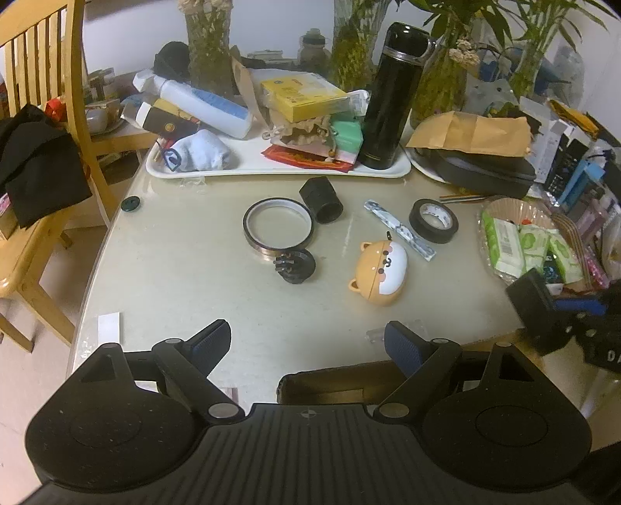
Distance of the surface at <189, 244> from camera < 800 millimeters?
Yes.
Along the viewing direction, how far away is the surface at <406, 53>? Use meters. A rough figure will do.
0.29 meters.
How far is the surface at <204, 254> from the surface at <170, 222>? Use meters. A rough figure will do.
0.07 meters.
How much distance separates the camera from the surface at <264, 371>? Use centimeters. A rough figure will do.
24 centimeters.
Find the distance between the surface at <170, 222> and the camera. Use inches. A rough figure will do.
13 inches.
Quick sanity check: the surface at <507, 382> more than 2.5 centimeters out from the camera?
Yes.
